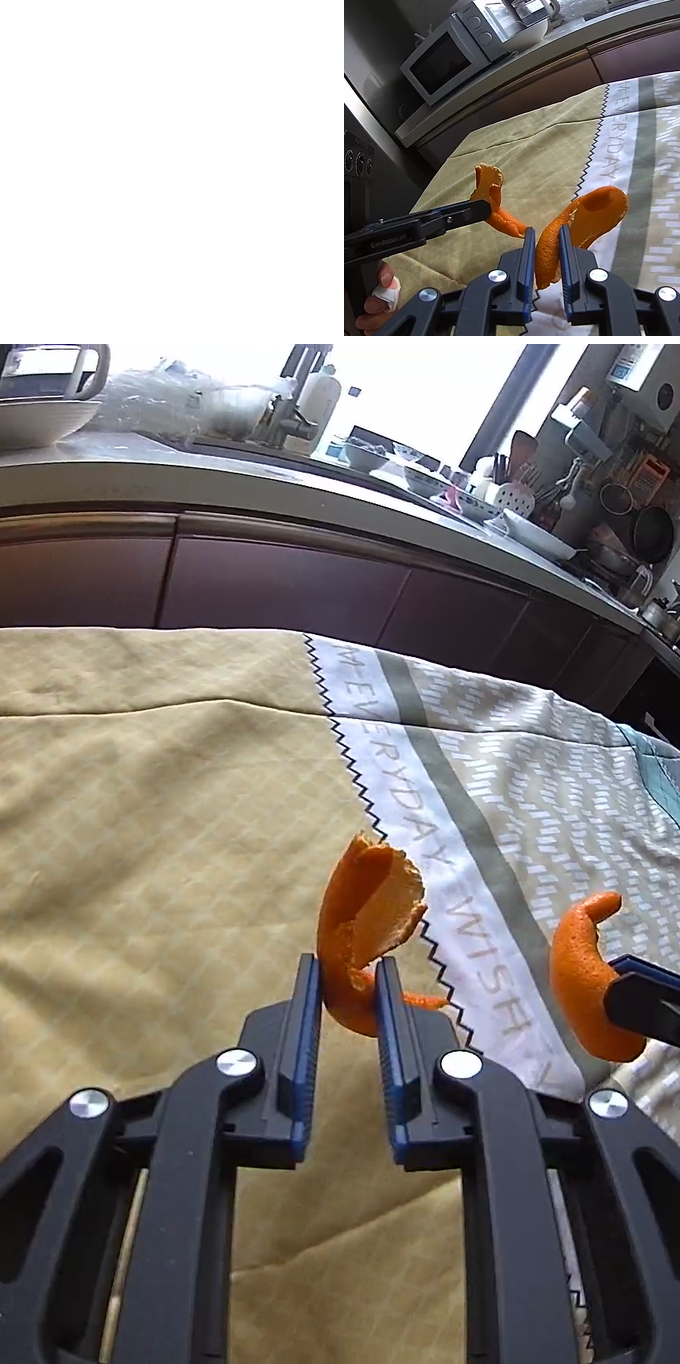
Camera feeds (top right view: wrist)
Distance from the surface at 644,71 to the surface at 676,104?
Approximately 12.9 in.
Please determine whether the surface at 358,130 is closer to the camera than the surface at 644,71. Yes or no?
No.
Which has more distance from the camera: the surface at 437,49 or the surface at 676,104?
The surface at 437,49.
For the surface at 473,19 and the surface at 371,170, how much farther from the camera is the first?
Approximately 17.4 in.
